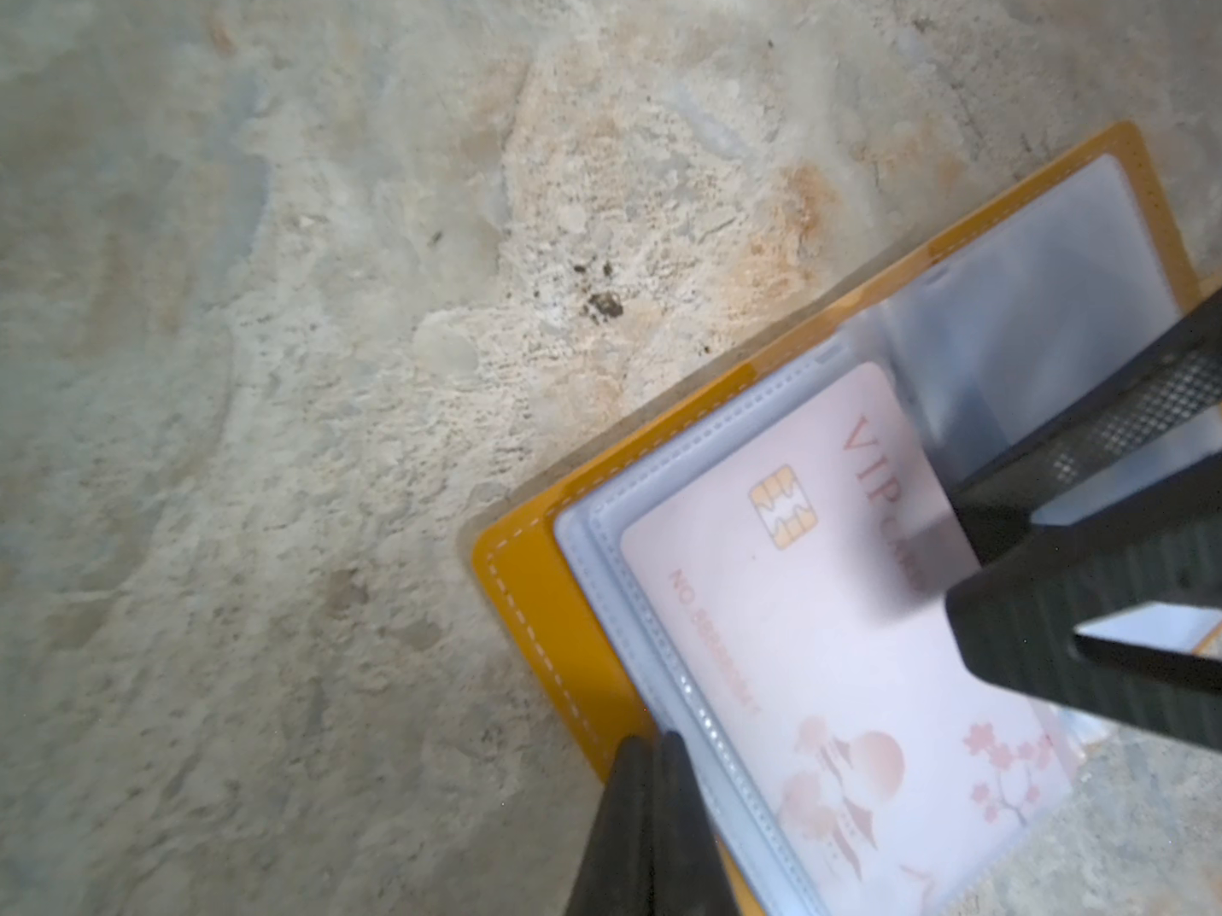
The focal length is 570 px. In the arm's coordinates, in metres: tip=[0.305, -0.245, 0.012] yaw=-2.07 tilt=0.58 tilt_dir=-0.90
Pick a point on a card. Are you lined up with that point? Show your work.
Card: at (794, 562)
Going straight down, the gripper lands at: (632, 748)
Offset right in the picture ≈ 0.027 m
Offset up in the picture ≈ 0.030 m
Picture right, in the arm's axes = (cos(yaw), sin(yaw)) = (cos(-2.07), sin(-2.07)) = (-0.479, -0.878)
Picture up, in the arm's axes = (-sin(yaw), cos(yaw)) = (0.878, -0.479)
Move = offset right × picture right + offset up × picture up = 0.027 × (-0.479, -0.878) + 0.030 × (0.878, -0.479) = (0.013, -0.038) m
New position = tip + move = (0.305, -0.245) + (0.013, -0.038) = (0.318, -0.283) m
Distance to move = √(0.013² + (-0.038)²) = 0.040 m
Lined up (within 0.02 m)? 0.040 ≥ 0.02, so no
